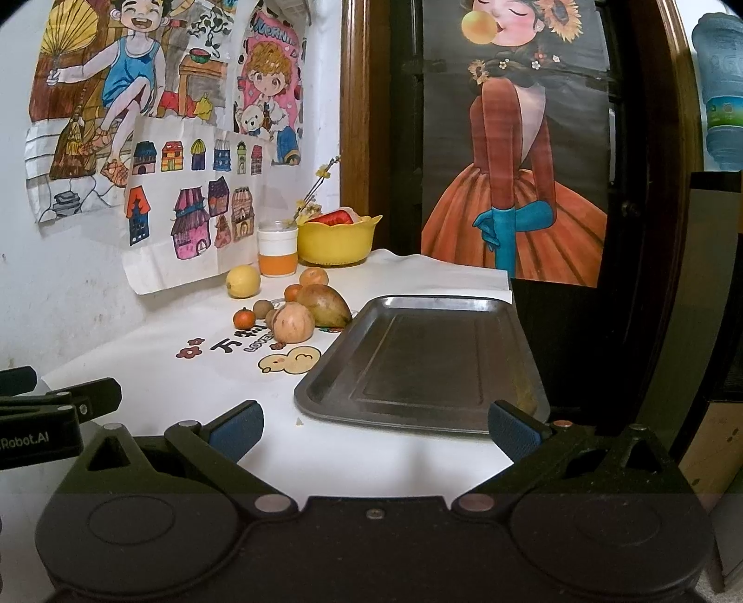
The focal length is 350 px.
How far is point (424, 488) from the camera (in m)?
0.20
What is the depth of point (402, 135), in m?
0.96
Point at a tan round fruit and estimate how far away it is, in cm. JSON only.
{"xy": [244, 279], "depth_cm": 52.9}
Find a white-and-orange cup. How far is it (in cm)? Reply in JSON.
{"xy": [277, 237], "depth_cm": 63.9}
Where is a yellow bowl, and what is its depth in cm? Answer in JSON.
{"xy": [342, 243], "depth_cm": 70.4}
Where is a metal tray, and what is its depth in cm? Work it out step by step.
Position in the image: (416, 361)
Endpoints: (323, 355), (536, 369)
Size in pixels = √((536 − 323)² + (369 − 355)²) = 213 px
Actual size ≈ 20.9 cm
Distance = focal length × actual size ÷ size in pixels = 350 × 20.9 ÷ 213 = 34.3 cm
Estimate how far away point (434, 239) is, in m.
1.05
